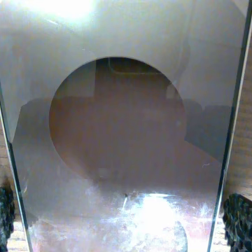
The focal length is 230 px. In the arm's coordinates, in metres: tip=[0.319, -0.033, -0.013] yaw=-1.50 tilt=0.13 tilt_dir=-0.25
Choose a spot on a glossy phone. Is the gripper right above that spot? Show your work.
Glossy phone: at (122, 126)
Spot straight below the gripper: (122, 206)
Offset right in the image ≈ -0.001 m
Offset up in the image ≈ 0.035 m
Image right, in the arm's axes = (cos(yaw), sin(yaw)) = (cos(-1.50), sin(-1.50)) = (0.071, -0.997)
Image up, in the arm's axes = (-sin(yaw), cos(yaw)) = (0.997, 0.071)
Move = offset right × image right + offset up × image up = -0.001 × (0.071, -0.997) + 0.035 × (0.997, 0.071) = (0.035, 0.003) m
New position = tip + move = (0.319, -0.033) + (0.035, 0.003) = (0.354, -0.030) m
Distance to move = √(0.035² + 0.003²) = 0.035 m
Lined up (within 0.02 m)? 0.035 ≥ 0.02, so no
